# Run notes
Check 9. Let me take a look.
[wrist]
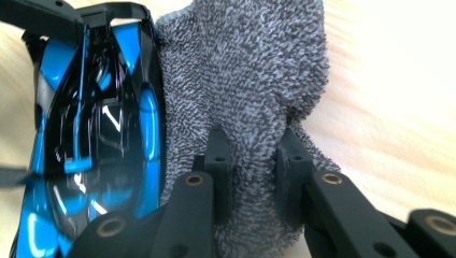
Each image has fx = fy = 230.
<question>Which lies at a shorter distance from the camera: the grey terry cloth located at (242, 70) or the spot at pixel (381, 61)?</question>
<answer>Of the spot at pixel (381, 61) and the grey terry cloth located at (242, 70), the one nearer the lens is the grey terry cloth located at (242, 70).</answer>
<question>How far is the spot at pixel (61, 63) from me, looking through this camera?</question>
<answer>Relative to the camera, the spot at pixel (61, 63) sits at a depth of 4.7 inches.</answer>
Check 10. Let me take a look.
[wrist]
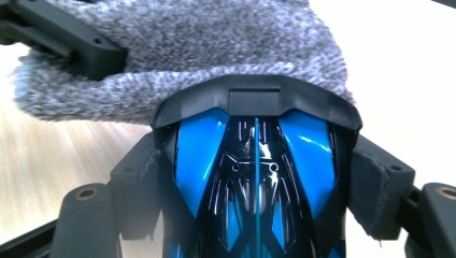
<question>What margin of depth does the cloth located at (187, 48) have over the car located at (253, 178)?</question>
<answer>Along the depth axis, the cloth located at (187, 48) lies beyond the car located at (253, 178) by 1.2 inches.</answer>
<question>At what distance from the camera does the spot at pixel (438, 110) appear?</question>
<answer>Along the camera's viewing axis, the spot at pixel (438, 110) is 7.7 inches out.</answer>
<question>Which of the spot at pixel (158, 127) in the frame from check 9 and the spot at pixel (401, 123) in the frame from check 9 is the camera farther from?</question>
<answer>Comparing the spot at pixel (158, 127) in the frame from check 9 with the spot at pixel (401, 123) in the frame from check 9, the object at greater depth is the spot at pixel (401, 123) in the frame from check 9.</answer>
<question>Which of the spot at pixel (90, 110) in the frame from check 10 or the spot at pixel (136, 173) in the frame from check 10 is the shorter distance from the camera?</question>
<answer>Between the spot at pixel (90, 110) in the frame from check 10 and the spot at pixel (136, 173) in the frame from check 10, the one that comes first in depth is the spot at pixel (136, 173) in the frame from check 10.</answer>
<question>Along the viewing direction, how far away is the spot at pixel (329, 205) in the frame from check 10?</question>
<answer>The estimated depth of the spot at pixel (329, 205) in the frame from check 10 from the camera is 2.6 inches.</answer>
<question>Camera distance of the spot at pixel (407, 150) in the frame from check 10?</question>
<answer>The estimated depth of the spot at pixel (407, 150) in the frame from check 10 from the camera is 7.0 inches.</answer>
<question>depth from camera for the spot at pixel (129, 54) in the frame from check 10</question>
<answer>The spot at pixel (129, 54) in the frame from check 10 sits 3.9 inches from the camera.</answer>
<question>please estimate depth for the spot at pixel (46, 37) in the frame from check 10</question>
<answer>Seen from the camera, the spot at pixel (46, 37) in the frame from check 10 lies at a depth of 3.6 inches.</answer>
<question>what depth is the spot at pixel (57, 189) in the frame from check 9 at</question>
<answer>The estimated depth of the spot at pixel (57, 189) in the frame from check 9 from the camera is 4.1 inches.</answer>
